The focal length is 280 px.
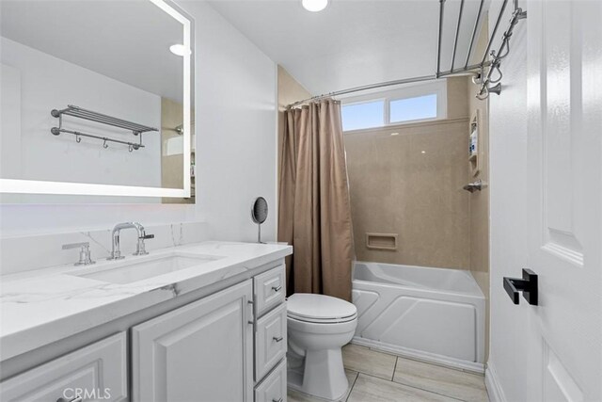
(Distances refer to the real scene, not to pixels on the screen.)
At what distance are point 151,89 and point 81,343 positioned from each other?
1.24 m

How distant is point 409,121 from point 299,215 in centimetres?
156

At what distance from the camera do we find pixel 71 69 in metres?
1.09

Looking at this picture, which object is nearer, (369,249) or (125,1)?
(125,1)

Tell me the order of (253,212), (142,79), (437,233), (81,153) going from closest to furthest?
1. (81,153)
2. (142,79)
3. (253,212)
4. (437,233)

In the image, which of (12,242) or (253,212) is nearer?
(12,242)

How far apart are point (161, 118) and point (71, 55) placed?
0.41 meters

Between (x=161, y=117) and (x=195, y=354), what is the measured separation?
3.81 feet

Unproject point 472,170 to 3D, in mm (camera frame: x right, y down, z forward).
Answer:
(1467, -257, 2367)

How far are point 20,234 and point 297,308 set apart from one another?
1.37 meters

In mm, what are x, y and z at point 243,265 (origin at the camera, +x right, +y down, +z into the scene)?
(-215, 237, 1028)

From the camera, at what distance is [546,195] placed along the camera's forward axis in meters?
0.59

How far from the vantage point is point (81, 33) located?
1136 millimetres

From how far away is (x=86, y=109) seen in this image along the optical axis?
3.70 feet

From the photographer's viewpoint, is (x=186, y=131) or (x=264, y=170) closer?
(x=186, y=131)

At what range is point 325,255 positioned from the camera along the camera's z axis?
2289 millimetres

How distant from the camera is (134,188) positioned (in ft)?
4.22

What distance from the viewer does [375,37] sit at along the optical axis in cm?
198

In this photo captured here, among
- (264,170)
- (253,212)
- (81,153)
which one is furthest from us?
(264,170)

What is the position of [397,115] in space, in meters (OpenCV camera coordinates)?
(1.05, -0.93, 3.01)

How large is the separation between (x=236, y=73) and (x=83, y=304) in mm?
1731

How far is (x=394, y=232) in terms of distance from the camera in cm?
294

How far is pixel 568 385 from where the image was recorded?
0.49 metres
